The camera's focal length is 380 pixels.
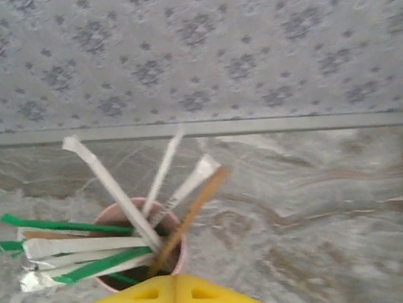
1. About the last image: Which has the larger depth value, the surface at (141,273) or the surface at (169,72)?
The surface at (169,72)
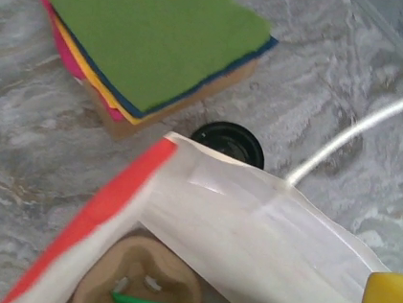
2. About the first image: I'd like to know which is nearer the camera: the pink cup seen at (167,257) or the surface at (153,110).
The pink cup seen at (167,257)
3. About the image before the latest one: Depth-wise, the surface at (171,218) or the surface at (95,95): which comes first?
The surface at (171,218)
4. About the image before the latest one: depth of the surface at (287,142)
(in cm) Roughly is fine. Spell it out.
Fifty-four centimetres
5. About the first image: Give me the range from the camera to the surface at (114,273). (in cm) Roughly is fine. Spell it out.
Thirty-four centimetres
